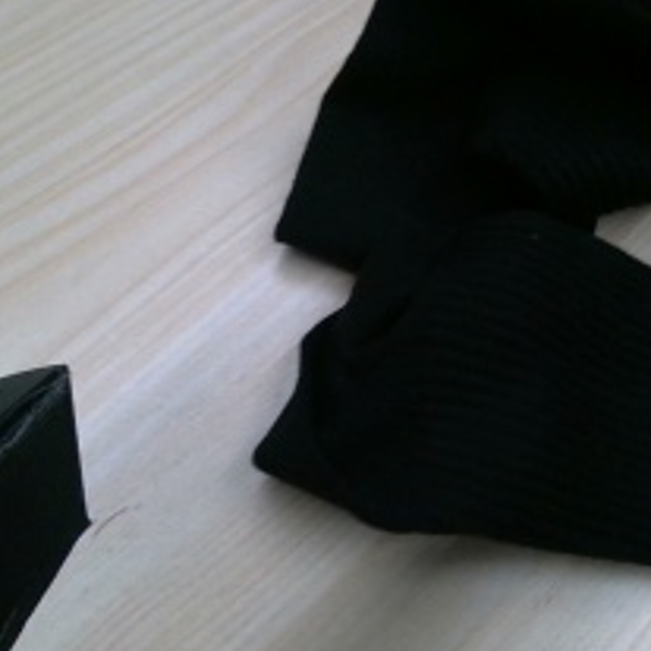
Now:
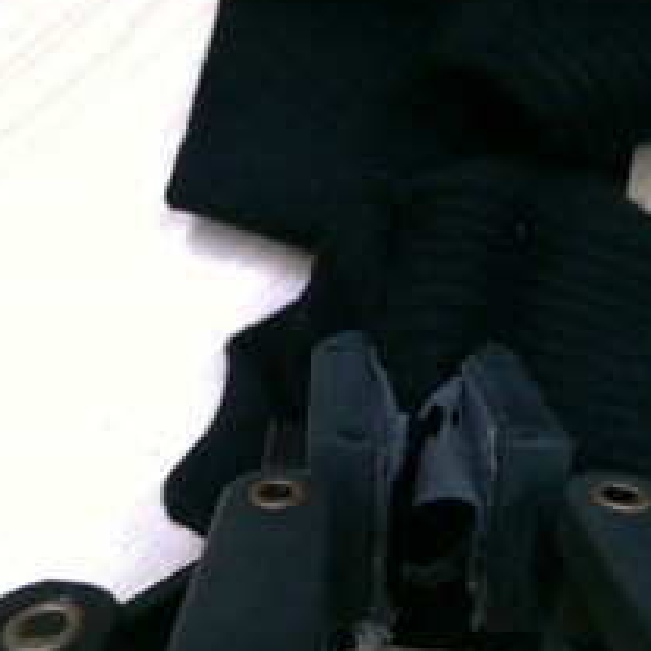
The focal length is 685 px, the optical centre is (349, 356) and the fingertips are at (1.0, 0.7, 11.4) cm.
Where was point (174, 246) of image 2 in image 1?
[267, 271]
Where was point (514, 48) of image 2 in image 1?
[521, 147]
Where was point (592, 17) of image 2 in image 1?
[573, 131]
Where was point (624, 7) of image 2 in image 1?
[593, 127]
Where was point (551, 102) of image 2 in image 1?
[549, 181]
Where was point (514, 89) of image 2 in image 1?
[519, 174]
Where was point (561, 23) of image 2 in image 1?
[552, 134]
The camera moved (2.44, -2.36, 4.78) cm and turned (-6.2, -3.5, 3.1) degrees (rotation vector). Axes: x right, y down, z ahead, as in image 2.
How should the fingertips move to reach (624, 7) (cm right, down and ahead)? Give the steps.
Same point in image 1: (593, 127)
Lens distortion: small, but the shift is too small to rely on once the turn is undone
Estimated depth ≈ 12.0 cm
Right of the camera = (x - centre x) * depth / focal length = (624 - 349) * 12.0 / 685 = 4.8 cm
Down from the camera = (y - centre y) * depth / focal length = (7 - 356) * 12.0 / 685 = -6.1 cm
Offset = (right, down, depth) - fingertips = (4.8, -6.1, 12.0) - (1.0, 0.7, 11.4) = (3.8, -6.8, 0.6) cm
Is that point where the fingertips would close? no
